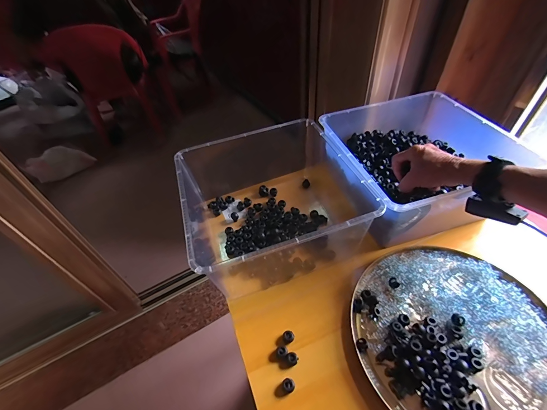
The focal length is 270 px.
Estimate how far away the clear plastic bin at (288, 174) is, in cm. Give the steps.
Endpoints: (186, 253), (382, 201)
Real size ≈ 39.3 cm
Apparent size = √((382 - 186)² + (253 - 201)²) = 203 px
Distance from the camera = focal length × real size / apparent size = 270 × 39.3 / 203 = 52.3 cm
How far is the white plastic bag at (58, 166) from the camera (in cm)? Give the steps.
Endpoints: (20, 167), (96, 159)
Real size ≈ 40.7 cm
Apparent size = √((96 - 20)² + (167 - 159)²) = 76 px
Distance from the camera = focal length × real size / apparent size = 270 × 40.7 / 76 = 144.6 cm
